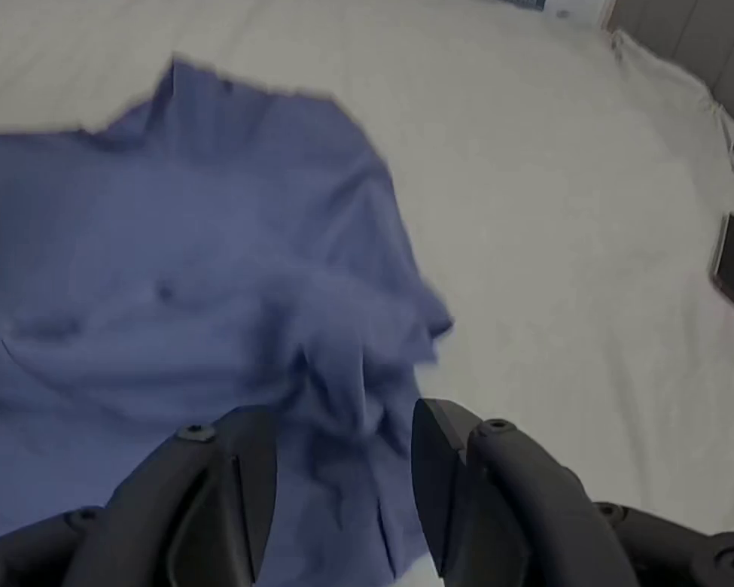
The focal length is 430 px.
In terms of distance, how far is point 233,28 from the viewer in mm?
492

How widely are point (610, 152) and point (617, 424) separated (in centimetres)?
33.7

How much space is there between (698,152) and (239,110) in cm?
62.4

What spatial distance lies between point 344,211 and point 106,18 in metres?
0.56

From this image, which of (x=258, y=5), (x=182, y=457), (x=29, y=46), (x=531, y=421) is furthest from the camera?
(x=258, y=5)

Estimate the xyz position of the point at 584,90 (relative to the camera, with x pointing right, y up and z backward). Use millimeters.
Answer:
(330, 289, -536)

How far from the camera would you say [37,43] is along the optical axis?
40.5cm

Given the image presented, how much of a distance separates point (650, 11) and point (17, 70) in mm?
1291

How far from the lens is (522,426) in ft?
0.74

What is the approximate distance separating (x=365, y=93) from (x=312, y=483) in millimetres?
373

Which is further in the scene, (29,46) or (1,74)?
(29,46)

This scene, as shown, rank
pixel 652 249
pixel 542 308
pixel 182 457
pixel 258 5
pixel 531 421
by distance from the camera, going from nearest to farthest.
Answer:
pixel 182 457
pixel 531 421
pixel 542 308
pixel 652 249
pixel 258 5

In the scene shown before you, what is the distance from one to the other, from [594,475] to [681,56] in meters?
0.96

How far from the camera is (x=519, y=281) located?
29.1cm

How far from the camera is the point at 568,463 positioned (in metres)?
0.22

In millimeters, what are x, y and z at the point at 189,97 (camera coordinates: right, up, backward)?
(-144, 154, -300)

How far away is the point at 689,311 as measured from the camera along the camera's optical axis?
30.1 centimetres

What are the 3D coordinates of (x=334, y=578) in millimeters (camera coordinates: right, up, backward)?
(-13, -133, -173)

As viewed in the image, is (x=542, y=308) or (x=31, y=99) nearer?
(x=542, y=308)

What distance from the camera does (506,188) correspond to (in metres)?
0.35

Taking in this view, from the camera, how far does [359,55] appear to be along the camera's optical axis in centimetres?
48.2

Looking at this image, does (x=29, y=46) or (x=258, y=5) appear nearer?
(x=29, y=46)

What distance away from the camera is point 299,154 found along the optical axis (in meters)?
0.31
